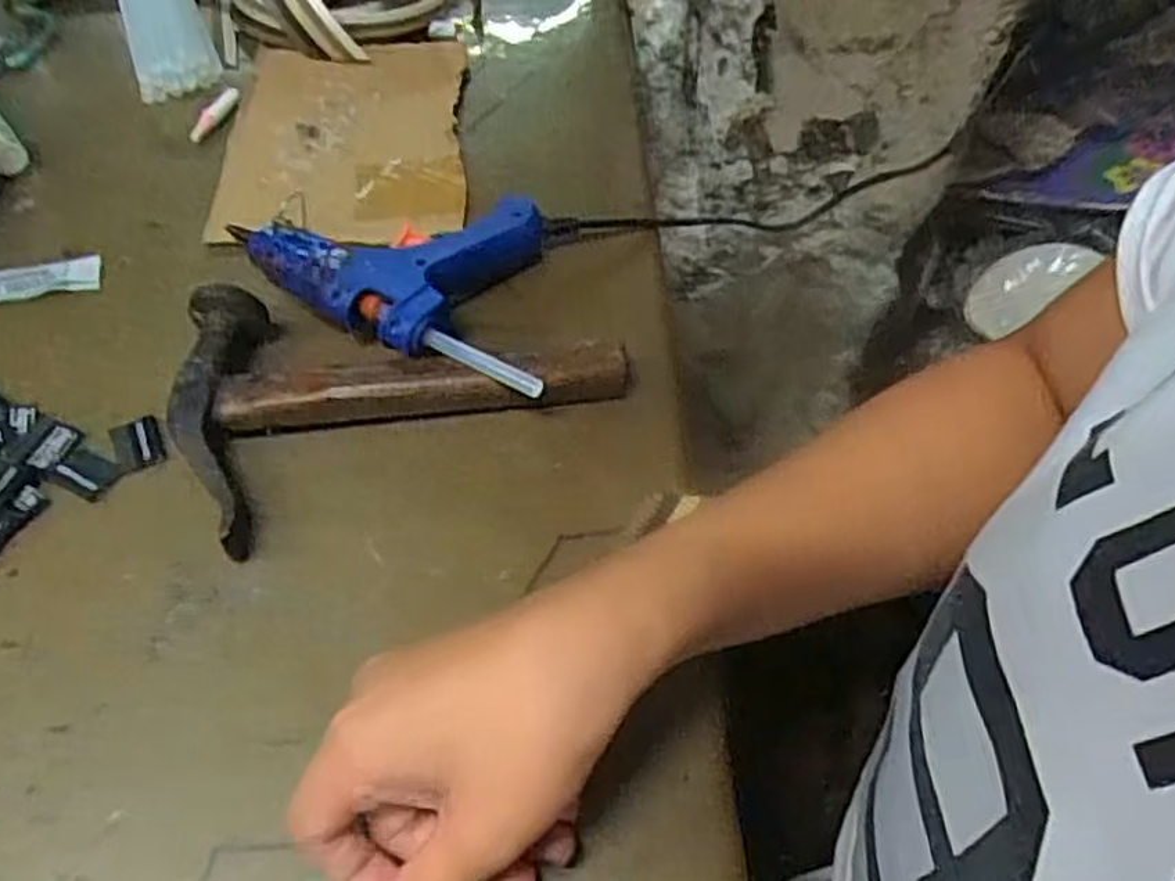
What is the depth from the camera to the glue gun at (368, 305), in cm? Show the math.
Opposite edges: (228, 231), (546, 235)
True span across the line of sight ≈ 14.5 cm
Span in the image = √((546 − 228)² + (235 − 231)²) = 318 px
Focal length ≈ 910 px
Depth = focal length × true span ÷ span in the image = 910 × 14.5 ÷ 318 = 41.5 cm
